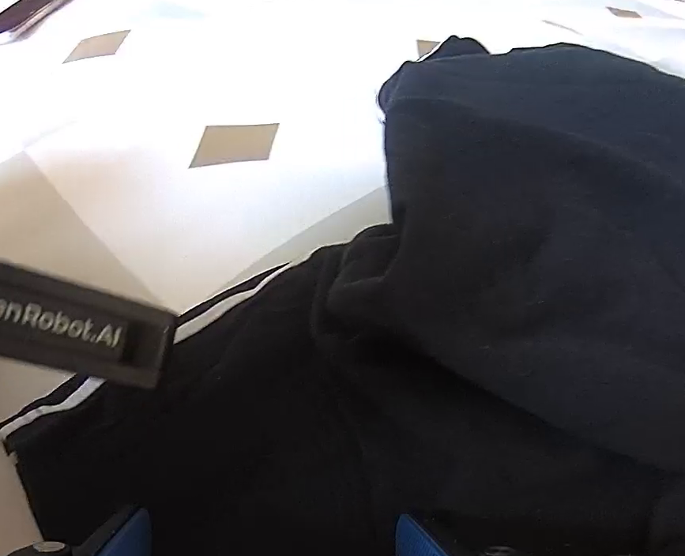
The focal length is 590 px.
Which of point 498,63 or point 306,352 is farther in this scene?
point 498,63

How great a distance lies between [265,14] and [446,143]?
0.303m

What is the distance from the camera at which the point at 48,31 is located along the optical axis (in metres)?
0.431

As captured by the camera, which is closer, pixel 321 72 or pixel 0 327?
pixel 0 327

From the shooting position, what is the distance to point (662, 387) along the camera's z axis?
152 millimetres

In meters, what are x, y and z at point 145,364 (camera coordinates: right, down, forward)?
(-0.044, 0.019, 0.125)

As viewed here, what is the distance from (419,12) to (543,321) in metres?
0.387

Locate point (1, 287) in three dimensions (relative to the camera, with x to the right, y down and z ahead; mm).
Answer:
(-66, 0, 102)

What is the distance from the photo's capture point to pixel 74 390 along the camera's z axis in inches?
8.01

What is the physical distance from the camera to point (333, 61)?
1.275 ft

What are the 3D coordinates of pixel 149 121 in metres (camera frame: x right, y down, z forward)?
(-0.112, -0.097, 0.332)

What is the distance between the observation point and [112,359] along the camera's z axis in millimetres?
119

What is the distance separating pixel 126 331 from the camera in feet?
0.398

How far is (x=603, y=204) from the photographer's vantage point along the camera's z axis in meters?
0.193

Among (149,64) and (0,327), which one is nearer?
(0,327)

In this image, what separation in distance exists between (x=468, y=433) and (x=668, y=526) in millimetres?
69

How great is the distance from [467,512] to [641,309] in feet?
0.270

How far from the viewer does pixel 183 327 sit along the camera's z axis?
0.227 m

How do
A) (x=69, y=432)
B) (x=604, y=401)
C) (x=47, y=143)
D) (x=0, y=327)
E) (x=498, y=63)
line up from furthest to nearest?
(x=47, y=143), (x=498, y=63), (x=69, y=432), (x=604, y=401), (x=0, y=327)

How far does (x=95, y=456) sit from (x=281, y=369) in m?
0.072

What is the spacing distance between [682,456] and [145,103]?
33.6 centimetres

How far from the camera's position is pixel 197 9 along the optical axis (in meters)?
0.447

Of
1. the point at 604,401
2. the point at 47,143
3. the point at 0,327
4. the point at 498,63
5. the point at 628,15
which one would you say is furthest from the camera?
the point at 628,15
